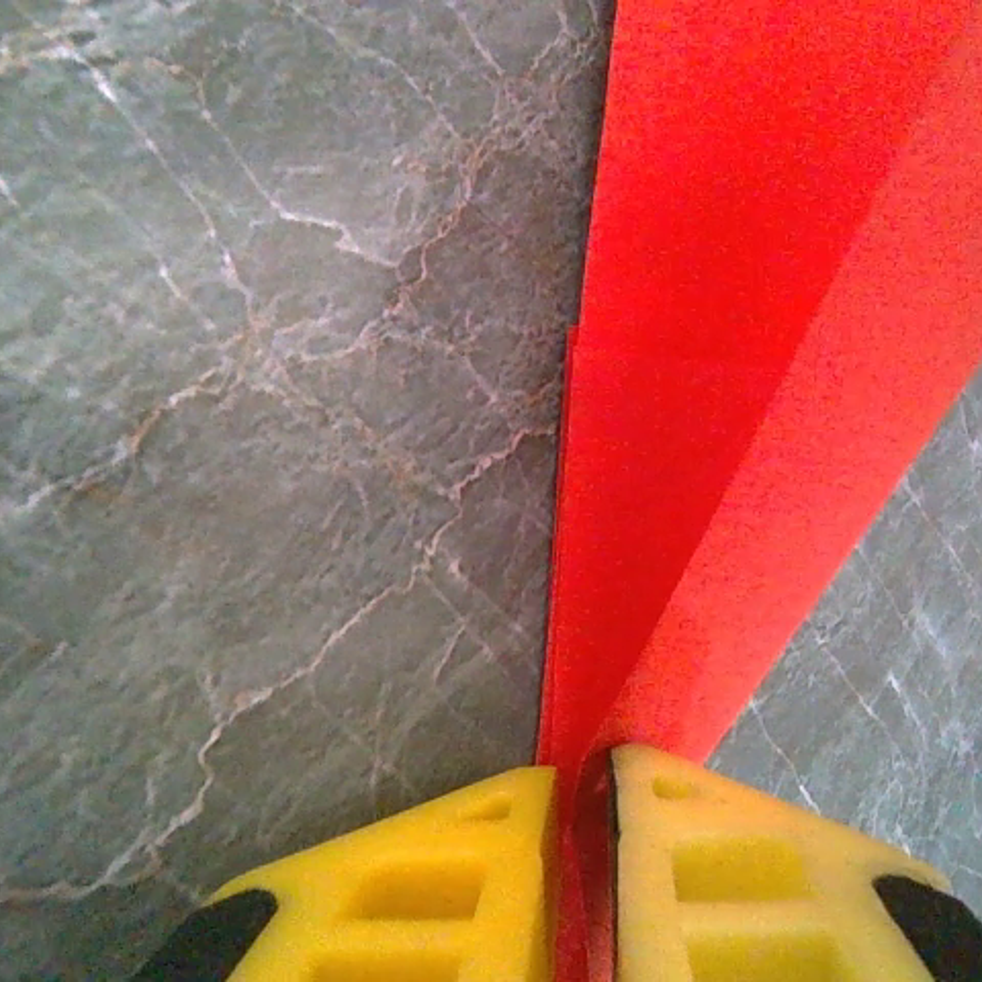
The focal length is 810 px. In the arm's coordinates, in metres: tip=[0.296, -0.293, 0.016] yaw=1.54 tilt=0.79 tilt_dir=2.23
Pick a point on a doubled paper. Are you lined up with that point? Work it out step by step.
Doubled paper: at (794, 307)
Going straight down, the gripper lands at: (568, 781)
Error right in the image ≈ 0.032 m
Error up in the image ≈ 0.059 m
Image right, in the arm's axes = (cos(yaw), sin(yaw)) = (cos(1.54), sin(1.54)) = (0.031, 1.000)
Image up, in the arm's axes = (-sin(yaw), cos(yaw)) = (-1.000, 0.031)
Move = error right × image right + error up × image up = 0.032 × (0.031, 1.000) + 0.059 × (-1.000, 0.031) = (-0.058, 0.034) m
Goal = tip + move = (0.296, -0.293) + (-0.058, 0.034) = (0.238, -0.259) m
Distance to move = √((-0.058)² + 0.034²) = 0.067 m
Lined up (within 0.02 m)? 0.067 ≥ 0.02, so no
